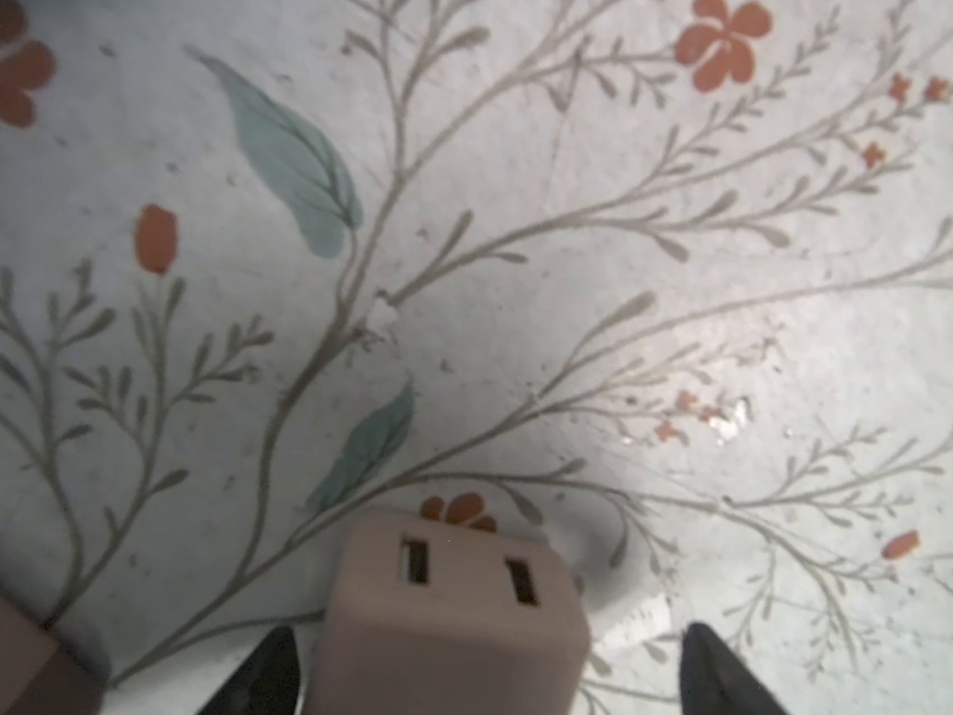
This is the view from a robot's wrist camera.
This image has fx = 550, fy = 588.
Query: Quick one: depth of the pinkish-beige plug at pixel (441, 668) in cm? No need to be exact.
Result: That's 8 centimetres.
